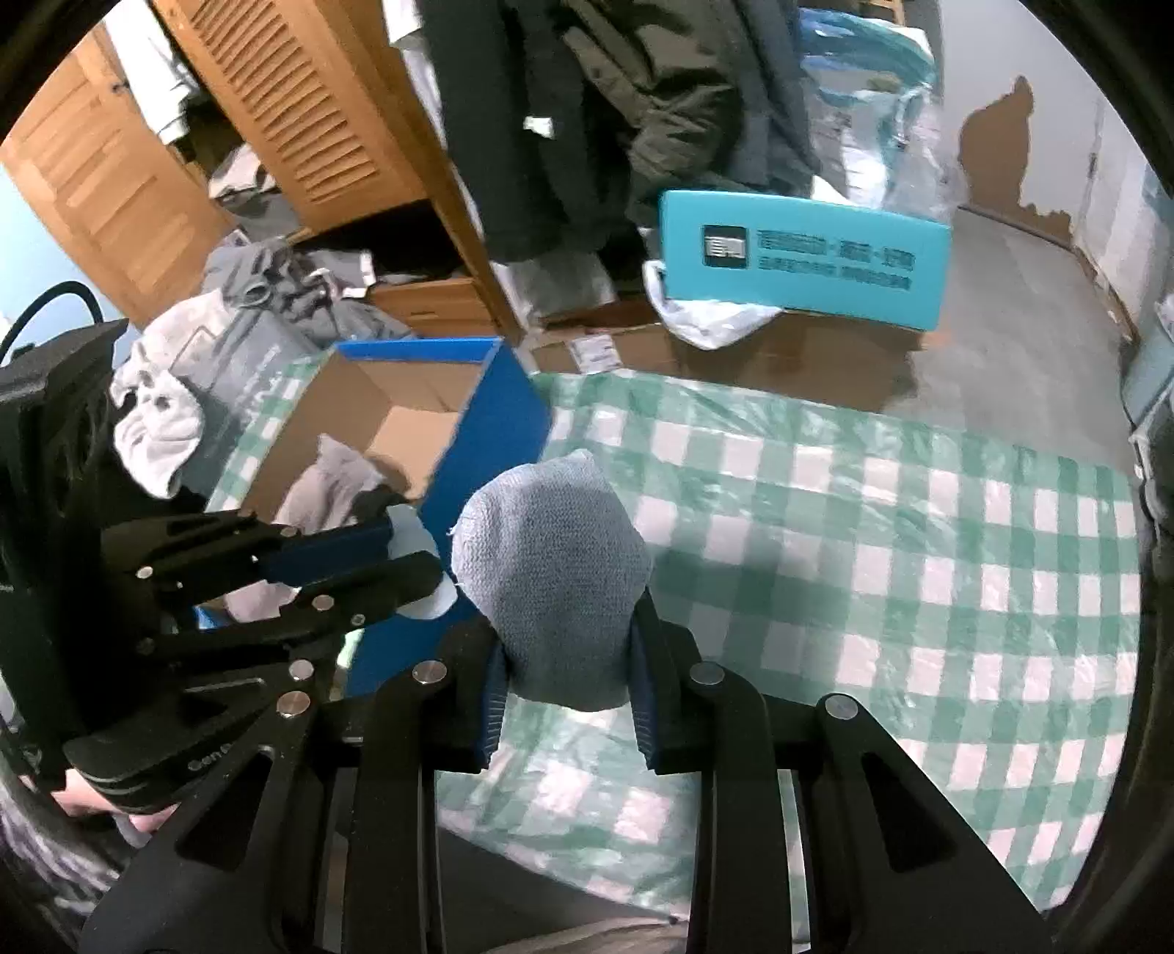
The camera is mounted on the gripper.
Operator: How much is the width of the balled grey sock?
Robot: 1.6 inches
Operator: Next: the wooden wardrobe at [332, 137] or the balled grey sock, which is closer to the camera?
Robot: the balled grey sock
